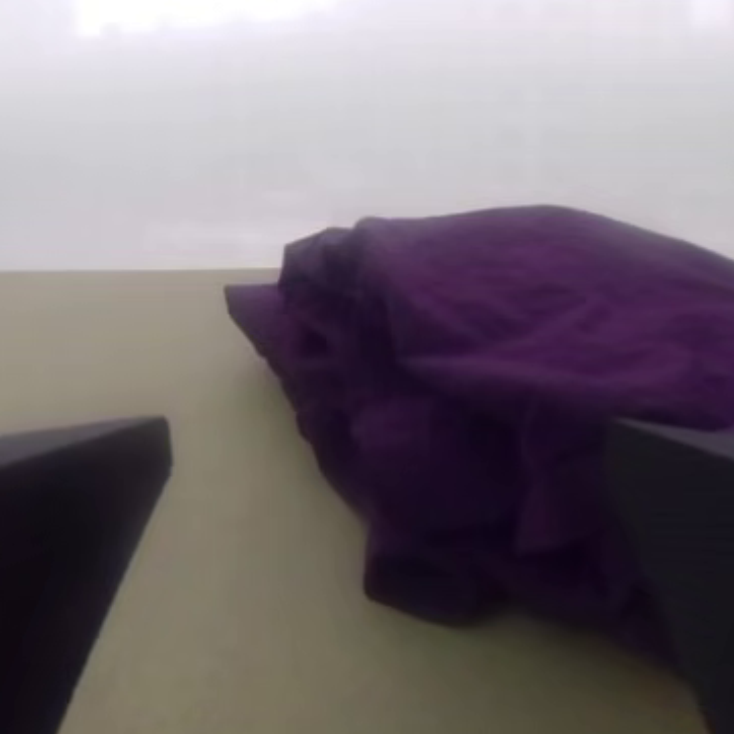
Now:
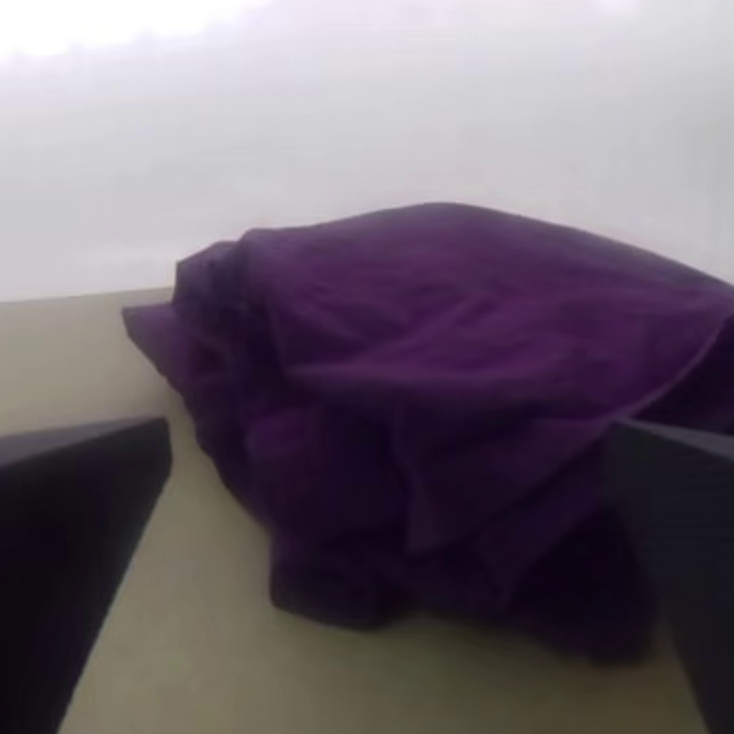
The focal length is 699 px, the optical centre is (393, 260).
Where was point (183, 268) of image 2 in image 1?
[292, 251]
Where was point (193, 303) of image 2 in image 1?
[302, 286]
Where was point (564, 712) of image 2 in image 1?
[647, 721]
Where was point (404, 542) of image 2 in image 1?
[510, 541]
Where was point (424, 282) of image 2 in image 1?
[538, 283]
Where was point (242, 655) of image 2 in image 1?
[330, 644]
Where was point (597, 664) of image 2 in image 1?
[681, 675]
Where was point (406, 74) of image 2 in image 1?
[514, 73]
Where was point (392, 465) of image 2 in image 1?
[505, 463]
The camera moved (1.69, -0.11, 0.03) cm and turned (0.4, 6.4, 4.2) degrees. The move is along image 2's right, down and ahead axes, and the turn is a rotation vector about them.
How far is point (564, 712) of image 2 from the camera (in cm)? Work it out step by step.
Match in image 1: (647, 721)
Lens distortion: too large to triangulate
Estimated depth ≈ 18.4 cm
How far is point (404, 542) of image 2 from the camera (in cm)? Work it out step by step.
Match in image 1: (510, 541)
Lens distortion: too large to triangulate
Estimated depth ≈ 21.0 cm
